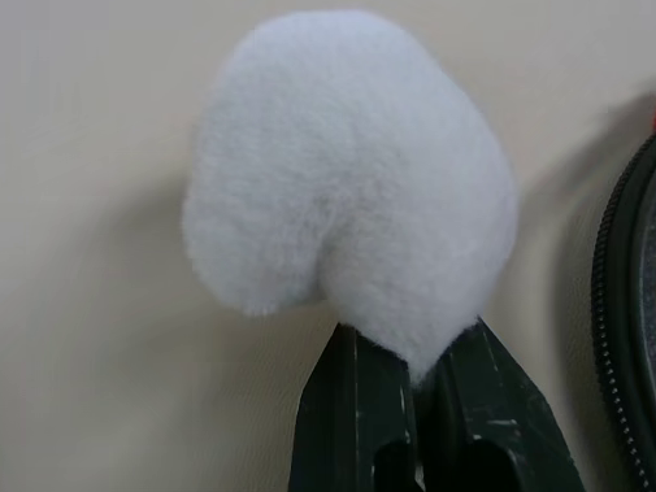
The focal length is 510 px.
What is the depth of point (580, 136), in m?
0.152
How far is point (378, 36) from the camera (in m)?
0.072
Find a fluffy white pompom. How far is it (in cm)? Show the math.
Position in the image: (353, 183)
Edge pixels: (202, 120), (511, 245)
Size in the image = sqrt((511 - 202)**2 + (245 - 120)**2) = 333 px
Actual size ~ 4.7 cm
Distance from the camera = focal length * actual size / size in the image = 510 * 4.7 / 333 = 7.2 cm
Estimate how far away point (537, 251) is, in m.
0.135
